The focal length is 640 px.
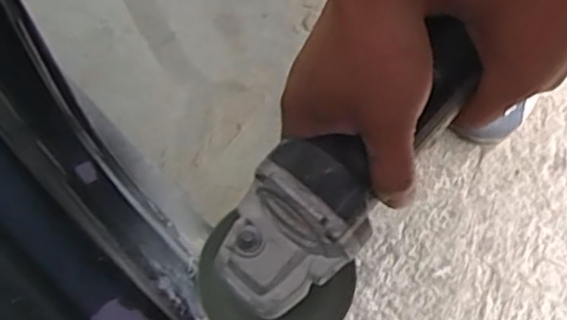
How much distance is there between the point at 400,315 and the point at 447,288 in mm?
63

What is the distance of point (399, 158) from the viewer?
33.8 centimetres

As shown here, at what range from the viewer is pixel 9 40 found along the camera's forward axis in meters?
0.382

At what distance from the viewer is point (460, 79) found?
14.91 inches

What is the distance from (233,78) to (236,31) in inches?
2.63

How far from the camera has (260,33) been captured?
2.702ft

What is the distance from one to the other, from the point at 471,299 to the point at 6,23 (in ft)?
1.864

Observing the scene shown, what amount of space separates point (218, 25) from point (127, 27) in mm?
115

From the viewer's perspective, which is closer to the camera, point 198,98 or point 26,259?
point 26,259

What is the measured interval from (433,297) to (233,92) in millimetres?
341

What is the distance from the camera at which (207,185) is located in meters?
0.768

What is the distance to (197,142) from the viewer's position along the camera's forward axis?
78.7 centimetres

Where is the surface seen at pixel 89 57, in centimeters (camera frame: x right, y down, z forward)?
(-24.1, -12.8, 79.6)

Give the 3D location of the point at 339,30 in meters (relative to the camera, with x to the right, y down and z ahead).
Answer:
(0.029, -0.068, 0.337)

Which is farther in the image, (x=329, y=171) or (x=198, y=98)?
(x=198, y=98)

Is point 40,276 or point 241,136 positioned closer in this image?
point 40,276

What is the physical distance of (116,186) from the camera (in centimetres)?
42.6

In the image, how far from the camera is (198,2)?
0.833 metres

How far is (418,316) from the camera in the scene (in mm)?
725

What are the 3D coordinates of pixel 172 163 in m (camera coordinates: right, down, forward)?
(-0.135, 0.005, 0.779)

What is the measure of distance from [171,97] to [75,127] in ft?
1.272
